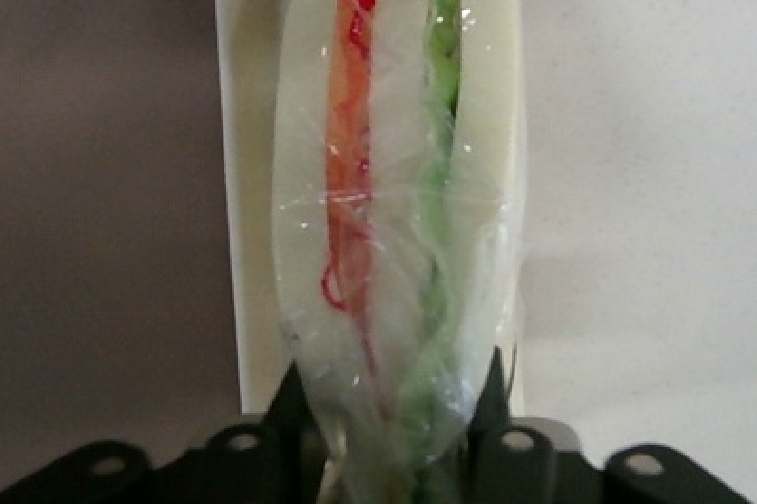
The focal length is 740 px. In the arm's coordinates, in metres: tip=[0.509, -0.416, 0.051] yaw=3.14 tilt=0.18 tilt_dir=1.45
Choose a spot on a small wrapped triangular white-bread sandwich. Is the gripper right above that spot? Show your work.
Small wrapped triangular white-bread sandwich: at (394, 250)
Where the gripper would land: (401, 381)
Offset right in the picture ≈ 0.003 m
Offset up in the picture ≈ 0.046 m
Picture right, in the arm's axes = (cos(yaw), sin(yaw)) = (cos(3.14), sin(3.14)) = (-1.000, 0.002)
Picture up, in the arm's axes = (-sin(yaw), cos(yaw)) = (-0.002, -1.000)
Move = offset right * picture right + offset up * picture up = 0.003 * (-1.000, 0.002) + 0.046 * (-0.002, -1.000) = (-0.003, -0.046) m
Target = tip + move = (0.509, -0.416) + (-0.003, -0.046) = (0.506, -0.462) m
Distance to move = sqrt((-0.003)^2 + (-0.046)^2) = 0.046 m
Lined up (within 0.02 m)? 0.046 >= 0.02, so no
